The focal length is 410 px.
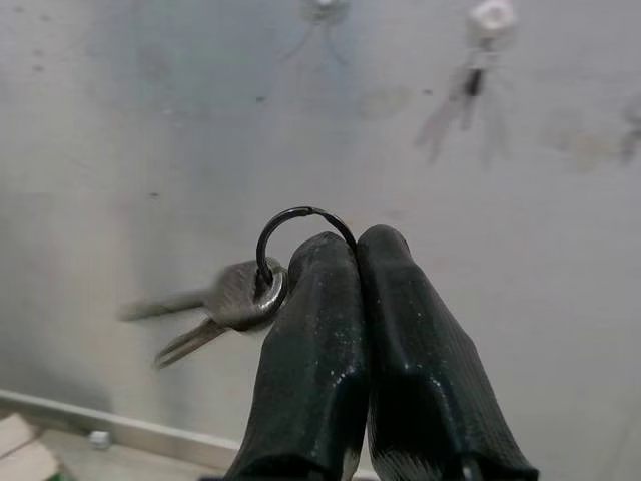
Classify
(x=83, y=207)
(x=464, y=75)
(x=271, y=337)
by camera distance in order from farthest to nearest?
(x=83, y=207), (x=464, y=75), (x=271, y=337)

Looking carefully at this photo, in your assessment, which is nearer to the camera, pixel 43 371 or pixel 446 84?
pixel 446 84

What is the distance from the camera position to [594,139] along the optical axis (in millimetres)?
549

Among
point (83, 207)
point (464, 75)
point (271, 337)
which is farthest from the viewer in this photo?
point (83, 207)

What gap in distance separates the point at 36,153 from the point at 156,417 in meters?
0.613

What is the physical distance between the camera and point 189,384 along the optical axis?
0.836m

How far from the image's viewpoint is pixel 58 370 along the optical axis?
0.899 m

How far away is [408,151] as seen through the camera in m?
0.596

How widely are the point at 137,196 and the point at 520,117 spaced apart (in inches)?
26.74

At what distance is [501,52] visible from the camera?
523 mm

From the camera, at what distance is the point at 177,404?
86.5 cm

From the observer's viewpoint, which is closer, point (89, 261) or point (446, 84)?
point (446, 84)

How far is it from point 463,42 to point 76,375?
0.988 meters

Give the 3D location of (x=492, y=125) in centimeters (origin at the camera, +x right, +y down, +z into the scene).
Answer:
(24.3, -15.3, 56.2)

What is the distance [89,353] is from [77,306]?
4.28 inches

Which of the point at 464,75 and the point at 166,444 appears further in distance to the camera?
the point at 166,444

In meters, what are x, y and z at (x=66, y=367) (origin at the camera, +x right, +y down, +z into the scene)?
(-0.557, 0.291, 0.891)

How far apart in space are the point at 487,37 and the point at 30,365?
109.7 cm

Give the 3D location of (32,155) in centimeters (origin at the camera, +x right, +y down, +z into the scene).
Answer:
(-58.4, -16.3, 82.4)

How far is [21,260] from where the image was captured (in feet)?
2.774

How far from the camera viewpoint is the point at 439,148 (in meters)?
0.587

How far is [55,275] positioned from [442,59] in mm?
836

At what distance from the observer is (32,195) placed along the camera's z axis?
2.728 ft
